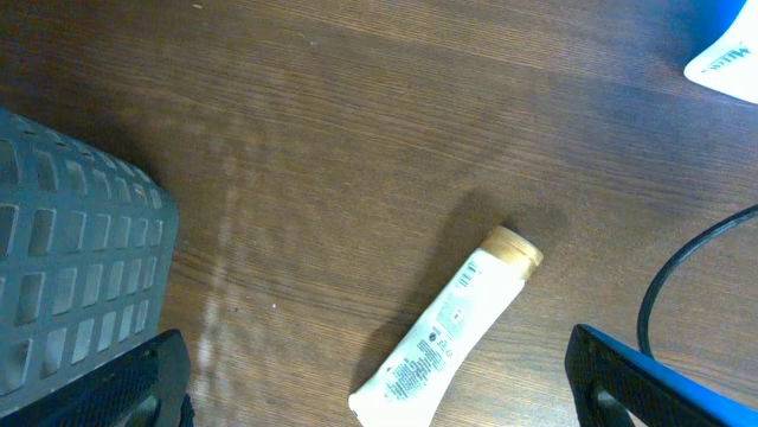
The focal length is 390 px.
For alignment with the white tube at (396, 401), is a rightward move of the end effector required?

Yes.

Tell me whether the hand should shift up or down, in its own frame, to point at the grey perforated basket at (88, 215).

Down.

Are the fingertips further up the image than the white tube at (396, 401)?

Yes.

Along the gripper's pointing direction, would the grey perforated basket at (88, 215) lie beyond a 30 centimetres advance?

No.

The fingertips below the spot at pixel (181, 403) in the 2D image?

No.

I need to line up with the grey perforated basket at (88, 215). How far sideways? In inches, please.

Left 7.1 inches.

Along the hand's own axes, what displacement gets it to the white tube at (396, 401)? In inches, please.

Right 0.6 inches, then down 8.0 inches, then forward 5.6 inches.

